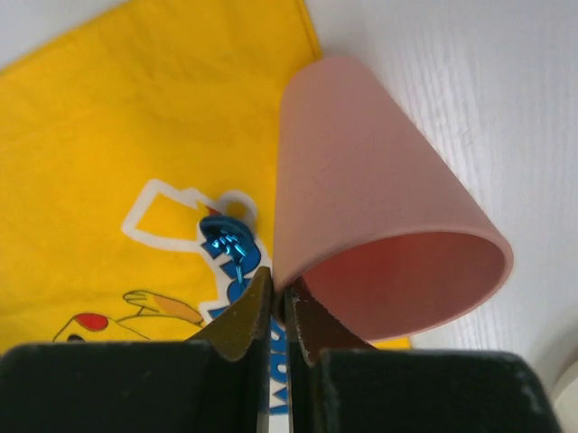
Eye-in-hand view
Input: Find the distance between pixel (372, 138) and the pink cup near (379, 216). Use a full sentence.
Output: The pink cup near (379, 216) lies at a distance from pixel (372, 138) of about 4.5 cm.
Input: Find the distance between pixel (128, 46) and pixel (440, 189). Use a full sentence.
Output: Pixel (440, 189) lies at a distance from pixel (128, 46) of about 21.1 cm.
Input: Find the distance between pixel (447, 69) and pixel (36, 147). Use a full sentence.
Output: Pixel (36, 147) lies at a distance from pixel (447, 69) of about 29.5 cm.
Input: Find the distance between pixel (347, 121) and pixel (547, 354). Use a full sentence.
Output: Pixel (547, 354) lies at a distance from pixel (347, 121) of about 28.6 cm.
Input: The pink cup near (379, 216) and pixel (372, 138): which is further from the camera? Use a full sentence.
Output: When the pink cup near (379, 216) and pixel (372, 138) are compared by camera distance, the farther is pixel (372, 138).
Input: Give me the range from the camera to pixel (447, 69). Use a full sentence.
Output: Pixel (447, 69) is at a depth of 20.4 cm.
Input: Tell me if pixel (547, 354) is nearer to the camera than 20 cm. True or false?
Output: False.
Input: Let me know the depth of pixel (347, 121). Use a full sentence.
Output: The camera sees pixel (347, 121) at a depth of 14.9 cm.
